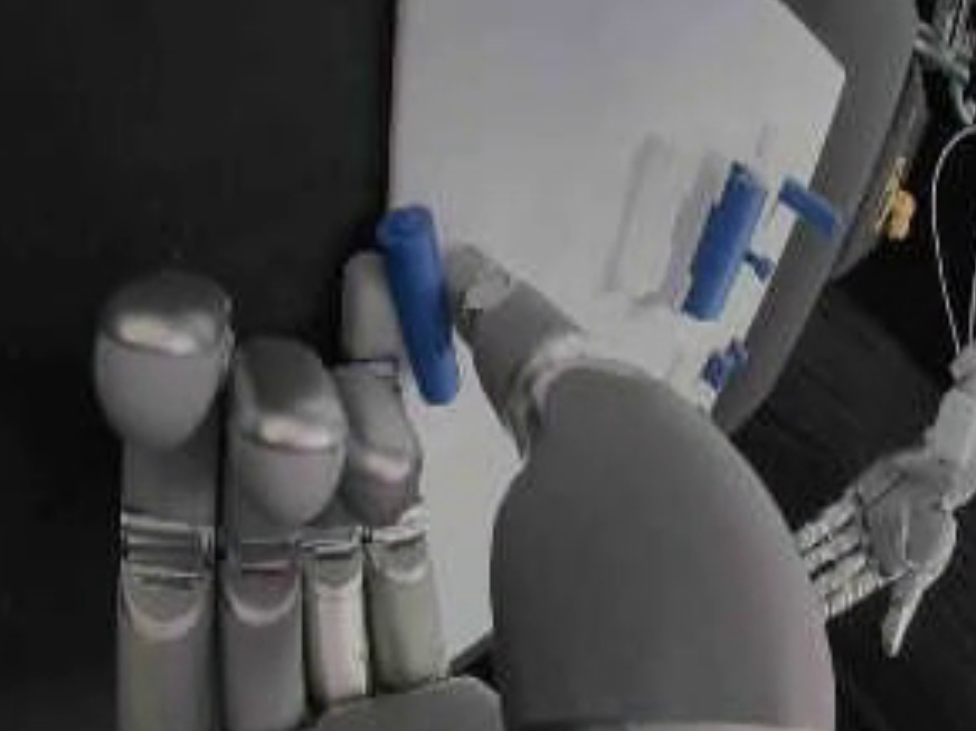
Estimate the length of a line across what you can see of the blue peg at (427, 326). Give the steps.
Real size ≈ 5.5 cm
Edges: (398, 208), (447, 403)
Size in pixels = sqrt((447 - 398)^2 + (403 - 208)^2) = 201 px
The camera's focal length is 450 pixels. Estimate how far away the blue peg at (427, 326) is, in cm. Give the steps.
Depth = focal length * real size / size in pixels = 450 * 5.5 / 201 = 12.3 cm
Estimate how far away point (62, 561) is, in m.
0.116
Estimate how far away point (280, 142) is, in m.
0.098
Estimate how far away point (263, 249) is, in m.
0.111
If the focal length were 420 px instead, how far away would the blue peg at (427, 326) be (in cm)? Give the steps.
Depth = focal length * real size / size in pixels = 420 * 5.5 / 201 = 11.5 cm
